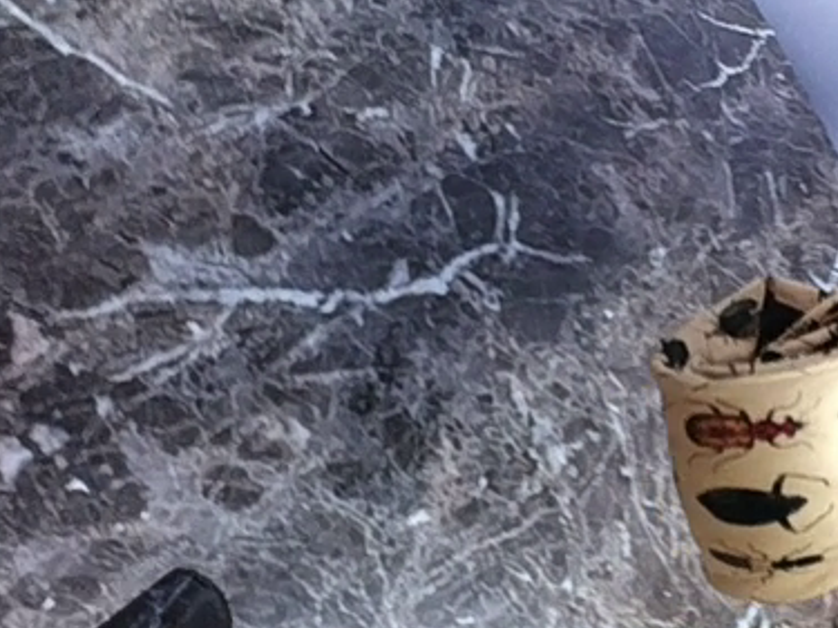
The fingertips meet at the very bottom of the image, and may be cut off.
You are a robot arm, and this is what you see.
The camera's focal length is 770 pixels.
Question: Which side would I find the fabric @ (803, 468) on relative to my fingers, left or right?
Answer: Hmm, right.

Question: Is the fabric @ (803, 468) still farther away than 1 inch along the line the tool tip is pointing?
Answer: yep

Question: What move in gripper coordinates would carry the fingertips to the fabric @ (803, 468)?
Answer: Go 59 mm right, 29 mm down and 57 mm forward.

